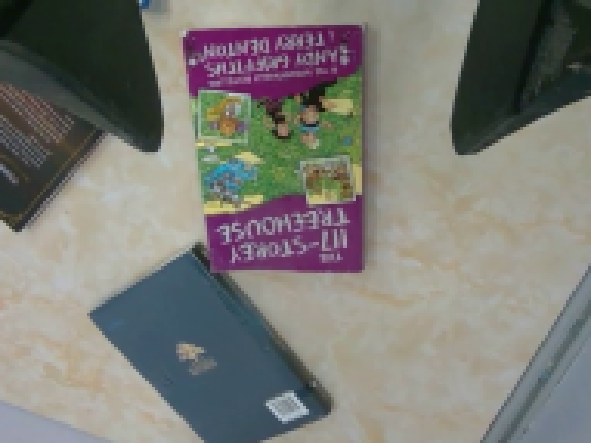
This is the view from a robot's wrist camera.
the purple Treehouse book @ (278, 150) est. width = 0.126 m
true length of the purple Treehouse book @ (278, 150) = 0.194 m
